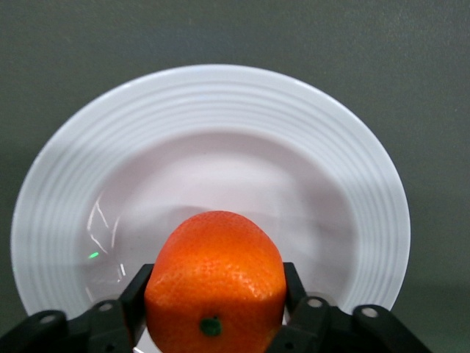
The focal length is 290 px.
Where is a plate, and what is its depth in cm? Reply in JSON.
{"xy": [214, 110], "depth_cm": 14.5}
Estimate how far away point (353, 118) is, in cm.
14.8
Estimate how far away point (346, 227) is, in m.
0.17
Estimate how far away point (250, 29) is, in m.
0.15
